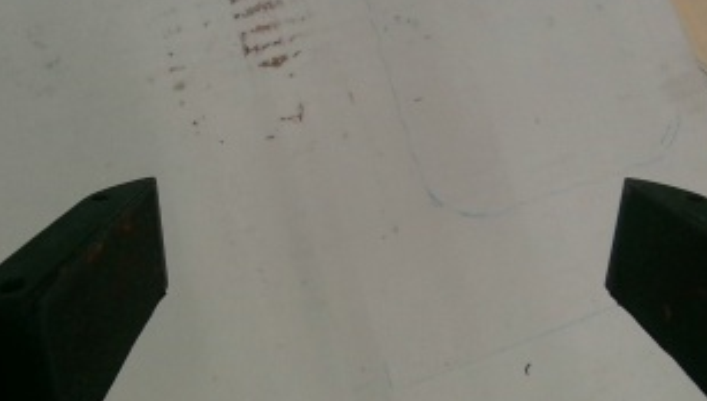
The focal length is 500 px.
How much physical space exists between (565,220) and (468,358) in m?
0.099

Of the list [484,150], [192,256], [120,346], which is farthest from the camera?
[484,150]

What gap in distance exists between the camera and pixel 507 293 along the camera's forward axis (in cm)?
28.9

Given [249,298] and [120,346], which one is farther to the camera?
[249,298]

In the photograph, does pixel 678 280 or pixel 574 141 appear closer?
pixel 678 280

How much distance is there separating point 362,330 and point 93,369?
210 millimetres

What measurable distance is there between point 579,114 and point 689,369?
0.839 feet

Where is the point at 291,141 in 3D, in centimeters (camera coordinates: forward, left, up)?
(27.6, 3.5, 3.3)

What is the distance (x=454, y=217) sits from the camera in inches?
11.33

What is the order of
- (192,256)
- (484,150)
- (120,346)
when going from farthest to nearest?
(484,150), (192,256), (120,346)

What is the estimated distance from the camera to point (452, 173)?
0.954 feet

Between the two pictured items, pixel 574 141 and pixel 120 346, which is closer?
pixel 120 346

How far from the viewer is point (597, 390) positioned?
0.957 ft

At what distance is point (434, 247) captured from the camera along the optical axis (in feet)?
0.931

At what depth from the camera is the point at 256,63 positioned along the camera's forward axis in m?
0.278

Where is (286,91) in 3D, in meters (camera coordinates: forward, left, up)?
(0.279, 0.038, 0.062)

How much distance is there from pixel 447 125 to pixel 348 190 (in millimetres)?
71

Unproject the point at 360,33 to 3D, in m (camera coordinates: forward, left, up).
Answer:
(0.290, -0.004, 0.099)

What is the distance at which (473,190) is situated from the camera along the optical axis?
0.957 feet

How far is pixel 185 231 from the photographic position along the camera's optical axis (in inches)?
10.30

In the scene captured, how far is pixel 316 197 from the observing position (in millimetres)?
275

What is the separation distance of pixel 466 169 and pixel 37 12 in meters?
0.255

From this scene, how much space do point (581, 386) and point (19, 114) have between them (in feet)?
1.115
